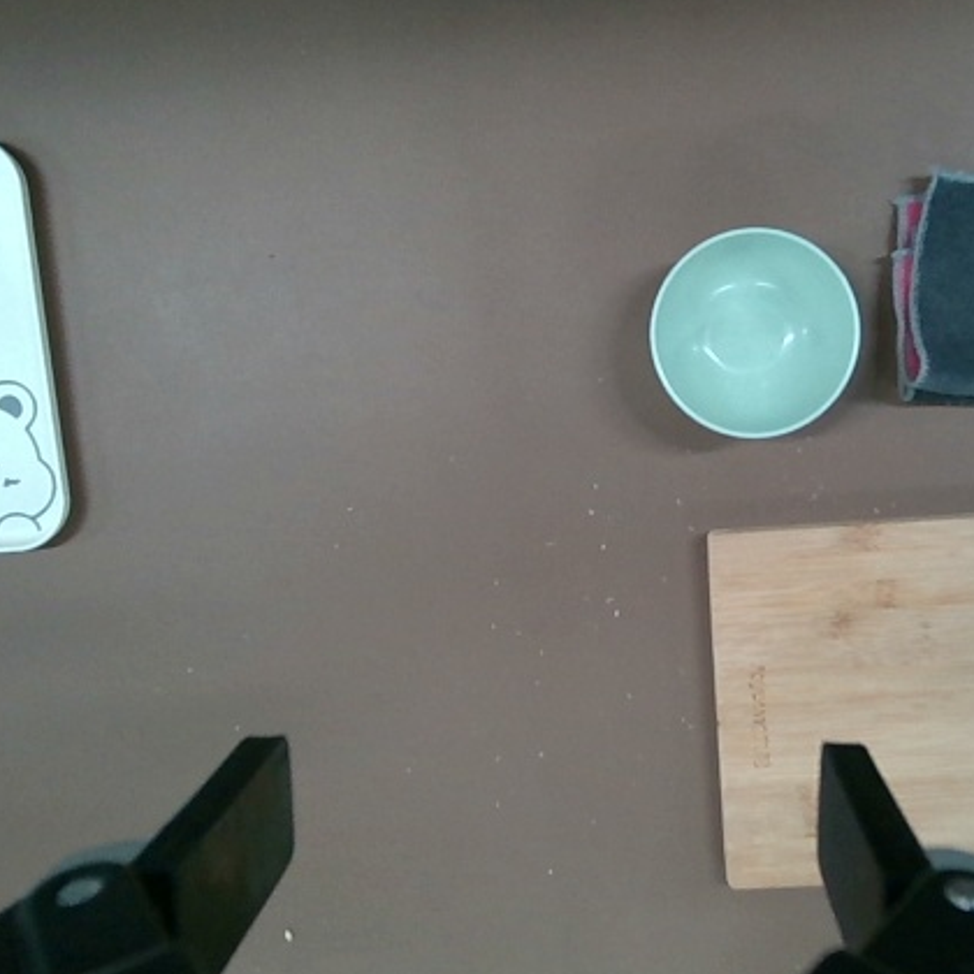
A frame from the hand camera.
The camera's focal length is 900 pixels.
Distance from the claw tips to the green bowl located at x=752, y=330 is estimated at forty-two centimetres.
